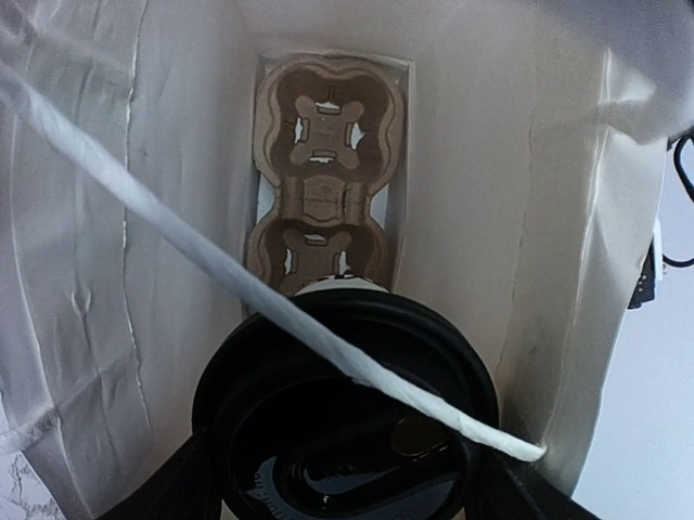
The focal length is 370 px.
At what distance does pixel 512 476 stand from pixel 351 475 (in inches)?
1.54

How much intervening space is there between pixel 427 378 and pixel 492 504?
0.034m

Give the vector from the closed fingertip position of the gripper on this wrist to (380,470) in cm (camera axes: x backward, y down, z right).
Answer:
(1.2, 0.1, 0.9)

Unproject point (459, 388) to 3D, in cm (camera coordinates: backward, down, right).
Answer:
(-8.1, 3.1, 2.8)

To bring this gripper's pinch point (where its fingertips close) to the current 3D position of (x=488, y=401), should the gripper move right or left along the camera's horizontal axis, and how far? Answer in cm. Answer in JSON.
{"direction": "right", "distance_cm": 3.6}

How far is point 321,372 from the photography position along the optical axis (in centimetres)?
7.7

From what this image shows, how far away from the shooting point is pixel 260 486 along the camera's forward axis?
7.9cm

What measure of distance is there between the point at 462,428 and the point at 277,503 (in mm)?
49

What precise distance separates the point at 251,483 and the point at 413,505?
4.1 cm

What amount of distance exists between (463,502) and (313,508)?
0.039 m

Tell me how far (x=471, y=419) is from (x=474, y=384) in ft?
0.042

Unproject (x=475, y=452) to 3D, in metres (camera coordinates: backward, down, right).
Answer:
(-0.076, 0.046, 0.032)

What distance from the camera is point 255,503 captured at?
0.079 m

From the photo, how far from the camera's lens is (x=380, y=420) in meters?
0.080

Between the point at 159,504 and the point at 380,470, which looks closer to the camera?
the point at 159,504

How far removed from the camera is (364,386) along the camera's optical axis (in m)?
0.079

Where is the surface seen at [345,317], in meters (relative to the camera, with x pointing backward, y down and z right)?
(-0.086, 0.014, 0.002)

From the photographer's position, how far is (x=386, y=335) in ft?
0.276

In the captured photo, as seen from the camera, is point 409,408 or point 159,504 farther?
point 409,408

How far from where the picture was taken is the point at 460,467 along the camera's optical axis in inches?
2.96

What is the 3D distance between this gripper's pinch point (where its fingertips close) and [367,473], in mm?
13

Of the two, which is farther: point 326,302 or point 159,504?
point 326,302

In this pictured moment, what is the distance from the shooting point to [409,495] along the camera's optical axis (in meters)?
0.077

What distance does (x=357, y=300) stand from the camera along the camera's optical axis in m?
0.086
